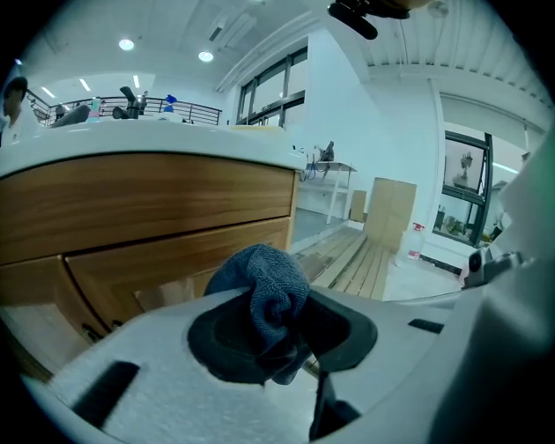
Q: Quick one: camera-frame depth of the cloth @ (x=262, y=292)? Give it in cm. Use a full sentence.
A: The cloth @ (x=262, y=292) has a depth from the camera of 8.3 cm.
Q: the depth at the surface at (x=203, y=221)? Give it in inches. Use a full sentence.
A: The distance from the camera to the surface at (x=203, y=221) is 4.8 in.
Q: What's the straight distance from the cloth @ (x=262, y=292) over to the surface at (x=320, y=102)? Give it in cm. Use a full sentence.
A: Taking depth into account, the cloth @ (x=262, y=292) and the surface at (x=320, y=102) are 313.3 cm apart.
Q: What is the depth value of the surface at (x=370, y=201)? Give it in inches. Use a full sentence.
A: Looking through the camera, the surface at (x=370, y=201) is about 68.8 in away.
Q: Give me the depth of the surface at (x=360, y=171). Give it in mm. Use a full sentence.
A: From the lens, the surface at (x=360, y=171) is about 1788 mm away.
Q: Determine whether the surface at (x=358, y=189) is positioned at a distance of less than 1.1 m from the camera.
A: no
